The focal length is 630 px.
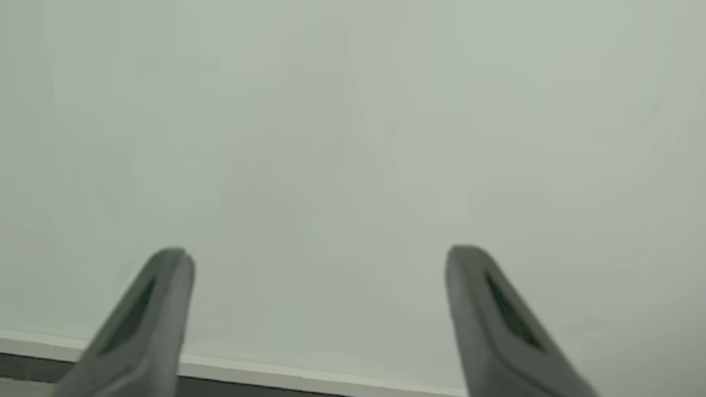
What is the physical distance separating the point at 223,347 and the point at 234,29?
1.261 feet

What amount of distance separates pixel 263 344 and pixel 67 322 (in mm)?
235

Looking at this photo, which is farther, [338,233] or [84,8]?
[338,233]

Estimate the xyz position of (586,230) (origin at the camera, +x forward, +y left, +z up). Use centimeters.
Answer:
(75.2, -27.1, -3.8)

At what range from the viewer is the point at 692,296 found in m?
0.820

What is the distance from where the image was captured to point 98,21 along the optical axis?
0.577 meters

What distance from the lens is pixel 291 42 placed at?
0.612 metres

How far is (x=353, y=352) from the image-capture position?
31.09 inches

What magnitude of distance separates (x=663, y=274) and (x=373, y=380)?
1.262 feet

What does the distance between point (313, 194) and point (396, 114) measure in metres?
0.123

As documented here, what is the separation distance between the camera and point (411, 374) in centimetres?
81.8

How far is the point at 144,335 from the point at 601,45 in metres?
0.660

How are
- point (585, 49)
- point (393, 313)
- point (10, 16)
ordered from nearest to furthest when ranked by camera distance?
point (10, 16), point (585, 49), point (393, 313)

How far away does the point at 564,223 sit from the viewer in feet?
2.445

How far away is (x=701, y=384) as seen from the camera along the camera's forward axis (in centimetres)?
89.4

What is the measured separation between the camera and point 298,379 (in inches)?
30.96

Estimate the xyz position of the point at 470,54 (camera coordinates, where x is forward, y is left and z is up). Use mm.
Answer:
(642, -116, 143)

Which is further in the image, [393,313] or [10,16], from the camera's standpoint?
[393,313]

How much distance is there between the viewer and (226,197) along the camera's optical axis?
67.3 centimetres

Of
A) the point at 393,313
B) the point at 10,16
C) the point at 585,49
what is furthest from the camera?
the point at 393,313

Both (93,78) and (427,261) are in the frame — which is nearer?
(93,78)

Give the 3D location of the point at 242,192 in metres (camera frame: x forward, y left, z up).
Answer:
(0.672, 0.119, 0.007)

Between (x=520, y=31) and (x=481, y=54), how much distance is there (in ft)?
0.141
